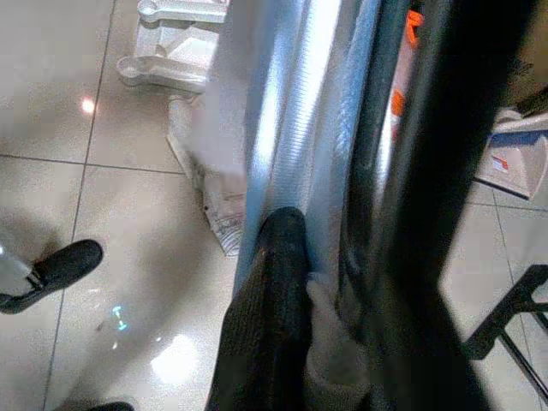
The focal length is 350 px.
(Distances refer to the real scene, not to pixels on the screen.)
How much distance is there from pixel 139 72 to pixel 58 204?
13.40 inches

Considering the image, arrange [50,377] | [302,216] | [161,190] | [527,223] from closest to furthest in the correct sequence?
1. [302,216]
2. [50,377]
3. [161,190]
4. [527,223]

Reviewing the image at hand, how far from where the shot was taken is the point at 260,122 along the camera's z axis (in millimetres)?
96

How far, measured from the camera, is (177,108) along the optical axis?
783 mm

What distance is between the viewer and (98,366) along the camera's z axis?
61.7 cm

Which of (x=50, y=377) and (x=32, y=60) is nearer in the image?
(x=50, y=377)

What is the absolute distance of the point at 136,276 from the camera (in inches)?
26.66

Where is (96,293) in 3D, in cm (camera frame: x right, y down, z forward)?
(-33.2, 17.1, 64.9)

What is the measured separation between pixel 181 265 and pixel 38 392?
30.7cm

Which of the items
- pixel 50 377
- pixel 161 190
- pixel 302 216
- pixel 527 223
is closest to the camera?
pixel 302 216

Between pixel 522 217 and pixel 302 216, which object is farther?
pixel 522 217

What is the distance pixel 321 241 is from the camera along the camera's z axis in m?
0.078

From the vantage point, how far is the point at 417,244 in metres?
0.065

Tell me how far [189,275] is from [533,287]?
2.939ft

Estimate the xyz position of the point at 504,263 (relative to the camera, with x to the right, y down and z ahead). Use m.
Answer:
(0.645, 0.169, 0.951)

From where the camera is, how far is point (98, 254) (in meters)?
0.664

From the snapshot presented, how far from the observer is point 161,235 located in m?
0.716

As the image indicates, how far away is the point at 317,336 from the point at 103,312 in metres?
0.689

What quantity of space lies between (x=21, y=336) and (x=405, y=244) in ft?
2.432

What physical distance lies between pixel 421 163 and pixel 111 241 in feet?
2.357

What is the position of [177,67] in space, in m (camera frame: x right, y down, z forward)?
(-0.225, -0.321, 0.817)

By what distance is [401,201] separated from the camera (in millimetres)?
66

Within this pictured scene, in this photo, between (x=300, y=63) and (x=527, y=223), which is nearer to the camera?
(x=300, y=63)
